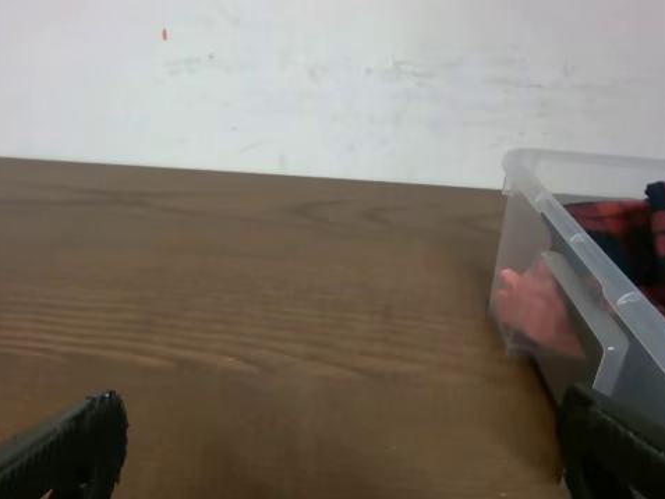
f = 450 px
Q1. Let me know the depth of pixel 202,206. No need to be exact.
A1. Roughly 526 millimetres

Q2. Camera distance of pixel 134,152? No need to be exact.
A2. Roughly 605 millimetres

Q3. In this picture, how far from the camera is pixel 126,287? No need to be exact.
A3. Roughly 391 millimetres

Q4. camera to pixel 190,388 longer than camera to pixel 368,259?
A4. No

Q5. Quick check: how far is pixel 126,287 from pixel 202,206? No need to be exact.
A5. Roughly 160 millimetres

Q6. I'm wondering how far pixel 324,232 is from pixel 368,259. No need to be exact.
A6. Roughly 68 millimetres

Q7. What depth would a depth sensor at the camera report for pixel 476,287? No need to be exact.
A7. Roughly 425 millimetres

